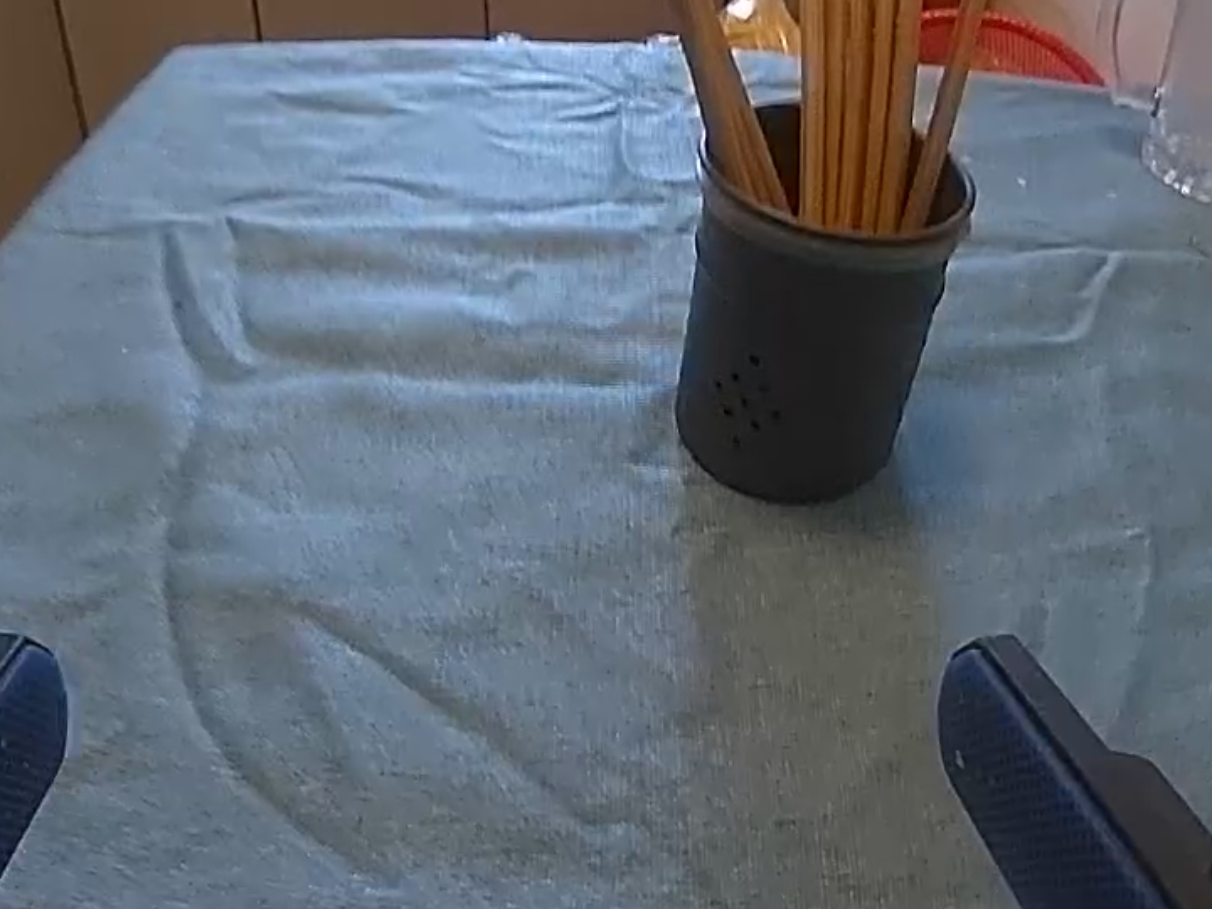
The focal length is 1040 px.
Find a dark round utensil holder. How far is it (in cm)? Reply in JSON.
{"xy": [808, 327], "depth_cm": 27.6}
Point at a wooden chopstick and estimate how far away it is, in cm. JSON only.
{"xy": [743, 152], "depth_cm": 29.3}
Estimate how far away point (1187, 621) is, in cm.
26.6
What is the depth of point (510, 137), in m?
0.518
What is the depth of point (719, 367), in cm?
30.3
